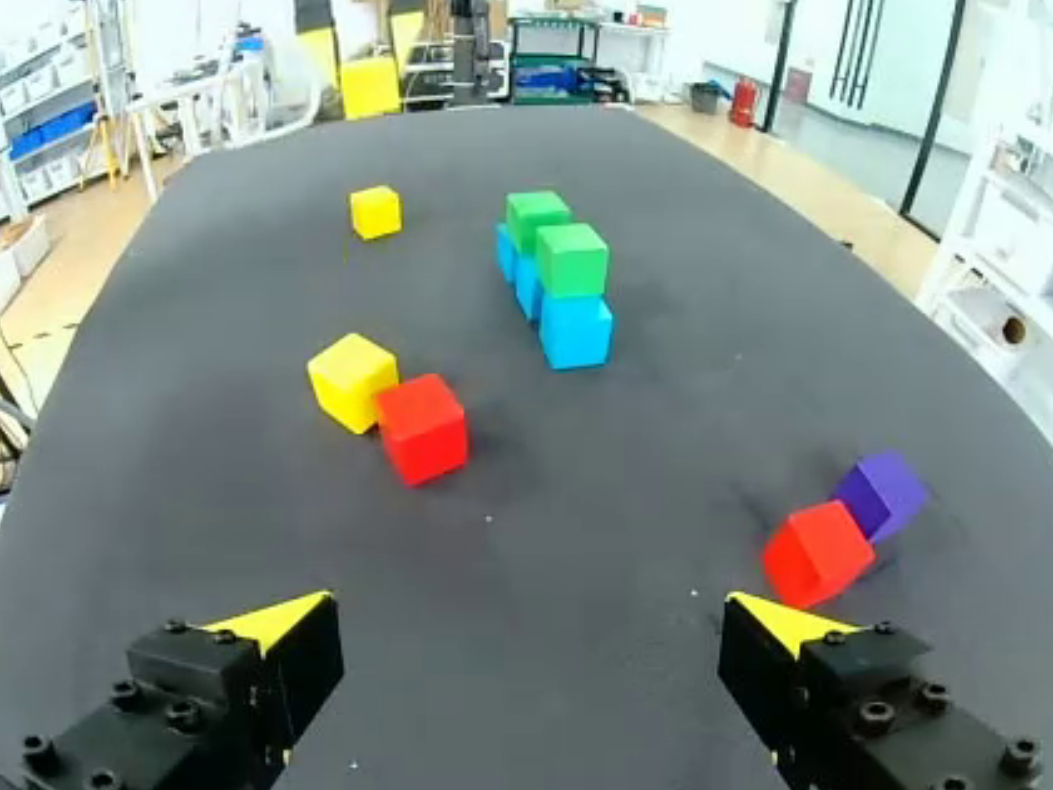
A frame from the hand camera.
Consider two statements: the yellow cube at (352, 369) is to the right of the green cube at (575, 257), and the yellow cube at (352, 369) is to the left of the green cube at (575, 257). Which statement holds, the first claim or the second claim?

The second claim

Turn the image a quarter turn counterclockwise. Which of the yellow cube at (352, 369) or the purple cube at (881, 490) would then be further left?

The yellow cube

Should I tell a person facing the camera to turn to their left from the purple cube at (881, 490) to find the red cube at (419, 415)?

No

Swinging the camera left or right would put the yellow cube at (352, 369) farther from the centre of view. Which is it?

Right

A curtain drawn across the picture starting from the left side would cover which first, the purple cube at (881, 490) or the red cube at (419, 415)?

The red cube

